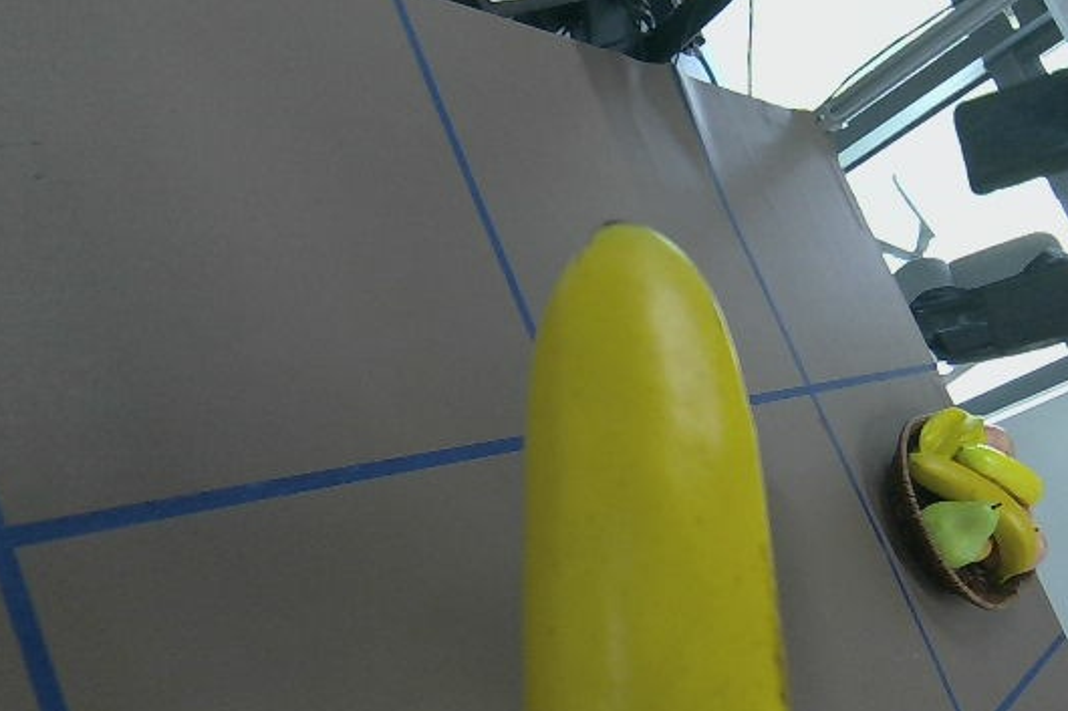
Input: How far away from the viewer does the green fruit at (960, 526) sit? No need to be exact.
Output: 96cm
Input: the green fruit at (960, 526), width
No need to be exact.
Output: 7cm
